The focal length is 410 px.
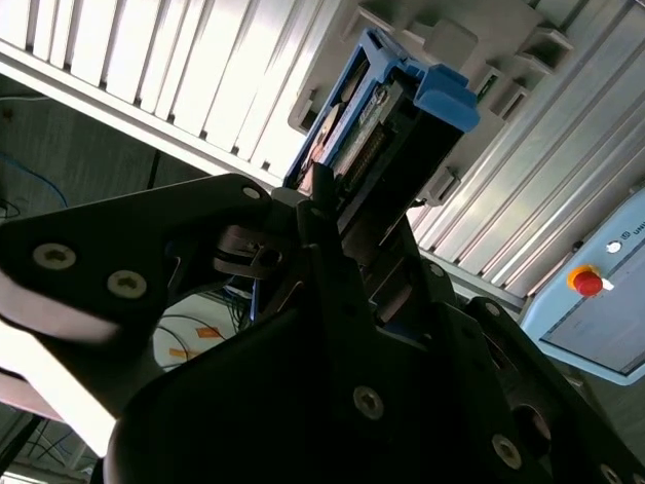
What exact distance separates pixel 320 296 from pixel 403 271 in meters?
0.052

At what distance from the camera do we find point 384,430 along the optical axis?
0.213 ft

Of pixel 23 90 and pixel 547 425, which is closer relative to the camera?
pixel 547 425

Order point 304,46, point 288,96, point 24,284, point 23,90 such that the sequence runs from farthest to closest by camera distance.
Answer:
1. point 23,90
2. point 288,96
3. point 304,46
4. point 24,284

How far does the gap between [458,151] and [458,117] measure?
0.360 metres

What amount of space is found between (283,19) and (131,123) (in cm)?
21.1

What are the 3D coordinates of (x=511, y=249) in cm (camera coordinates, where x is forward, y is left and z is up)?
(52.2, -24.4, -0.9)

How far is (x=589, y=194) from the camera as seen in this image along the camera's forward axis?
0.478m

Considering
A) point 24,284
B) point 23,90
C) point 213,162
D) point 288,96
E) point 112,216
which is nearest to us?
point 24,284

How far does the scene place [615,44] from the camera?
0.394 meters

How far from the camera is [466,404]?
0.076 m

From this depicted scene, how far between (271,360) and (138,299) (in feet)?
0.086

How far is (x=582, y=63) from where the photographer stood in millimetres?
405

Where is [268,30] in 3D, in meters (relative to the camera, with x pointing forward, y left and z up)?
(0.406, 0.054, 0.214)

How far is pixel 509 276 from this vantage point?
0.544 metres

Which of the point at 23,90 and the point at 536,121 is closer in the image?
the point at 536,121

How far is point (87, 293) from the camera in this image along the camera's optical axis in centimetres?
6.7

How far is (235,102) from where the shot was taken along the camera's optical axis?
446 mm

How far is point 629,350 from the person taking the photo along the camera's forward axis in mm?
568

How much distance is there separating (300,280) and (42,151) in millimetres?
1630

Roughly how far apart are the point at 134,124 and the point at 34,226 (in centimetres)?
44.5

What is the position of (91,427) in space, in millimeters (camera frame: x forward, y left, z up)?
(67, 38, -31)

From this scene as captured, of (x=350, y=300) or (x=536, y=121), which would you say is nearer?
(x=350, y=300)
